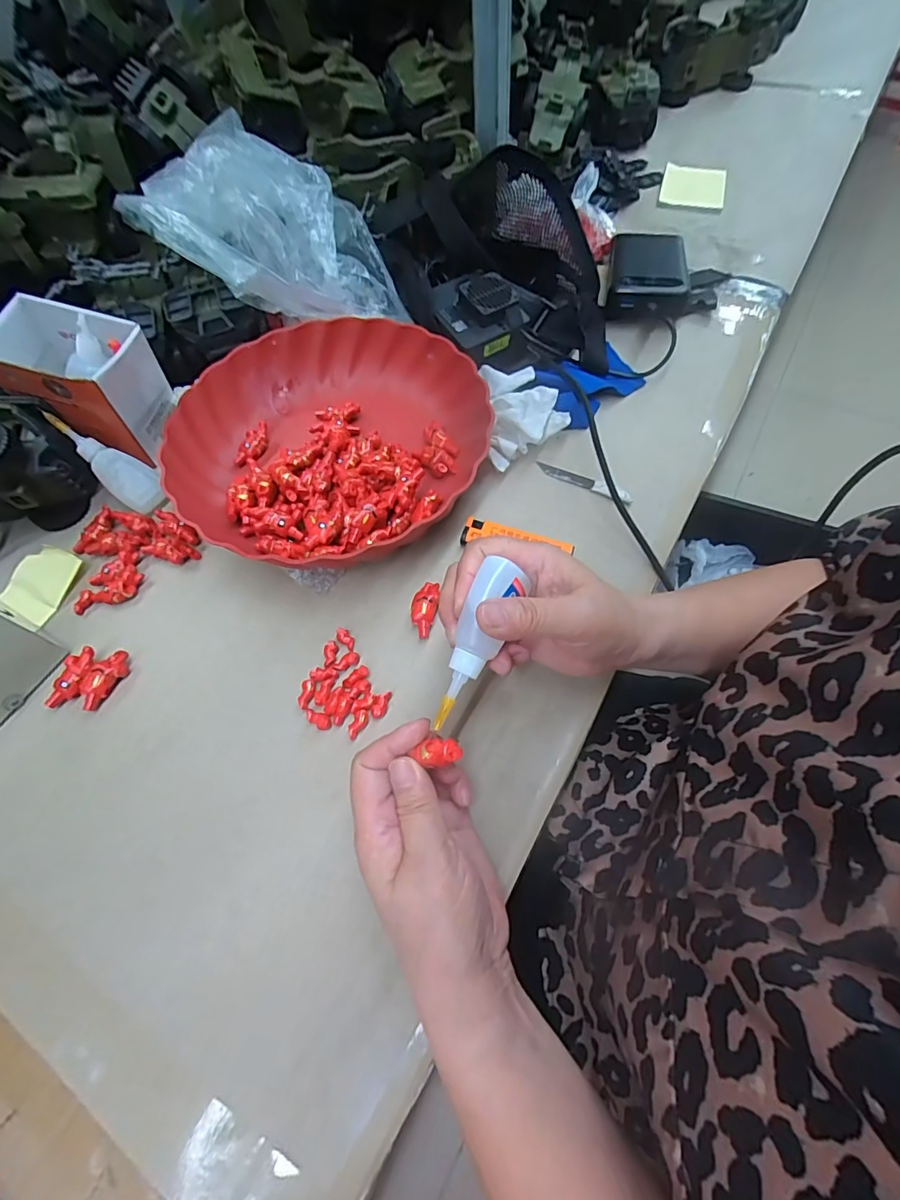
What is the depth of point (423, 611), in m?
0.329
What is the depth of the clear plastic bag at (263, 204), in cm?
40.3
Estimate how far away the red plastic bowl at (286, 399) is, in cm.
38.7
